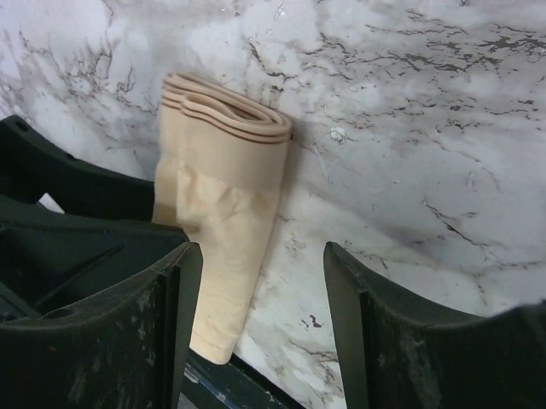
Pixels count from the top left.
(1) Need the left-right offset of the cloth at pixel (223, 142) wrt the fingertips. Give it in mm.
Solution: 19 to the left
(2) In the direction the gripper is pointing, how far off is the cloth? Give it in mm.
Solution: 45
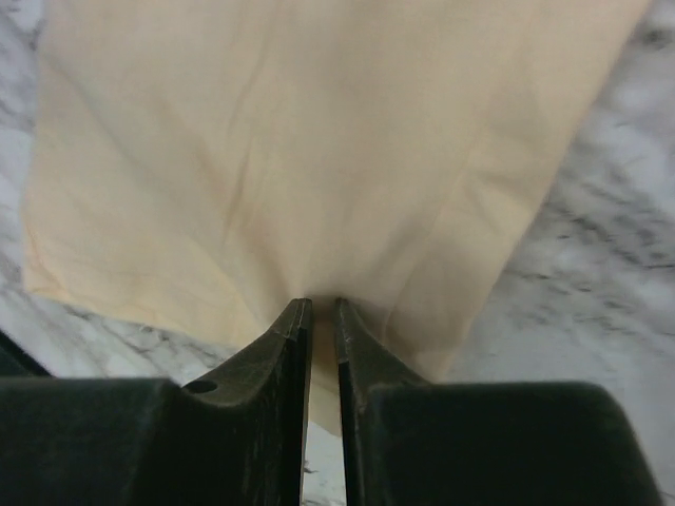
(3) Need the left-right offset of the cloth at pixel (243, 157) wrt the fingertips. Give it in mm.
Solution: 28 to the left
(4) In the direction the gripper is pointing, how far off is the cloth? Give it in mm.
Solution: 37
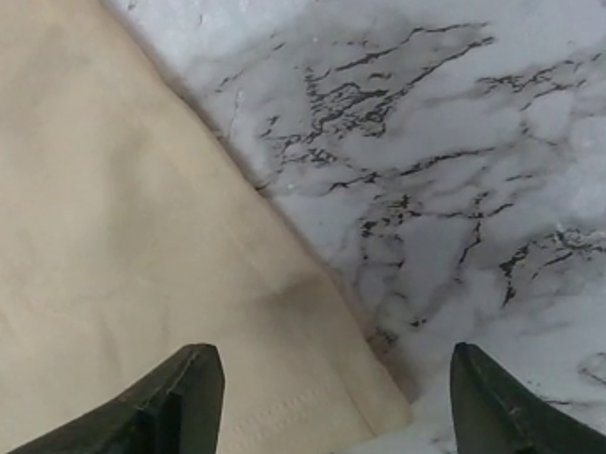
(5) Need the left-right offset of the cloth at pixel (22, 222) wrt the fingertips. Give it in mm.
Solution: 78 to the left
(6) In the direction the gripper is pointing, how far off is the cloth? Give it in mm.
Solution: 39
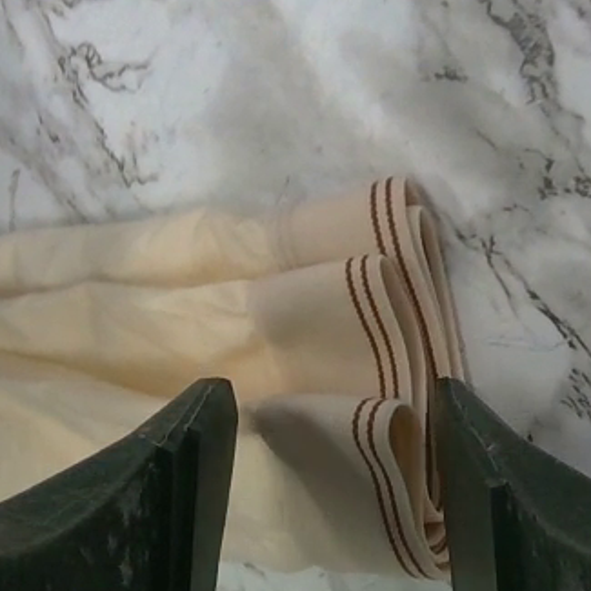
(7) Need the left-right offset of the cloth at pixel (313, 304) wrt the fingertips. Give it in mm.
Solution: 5 to the left
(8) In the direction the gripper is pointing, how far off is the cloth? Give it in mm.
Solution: 27
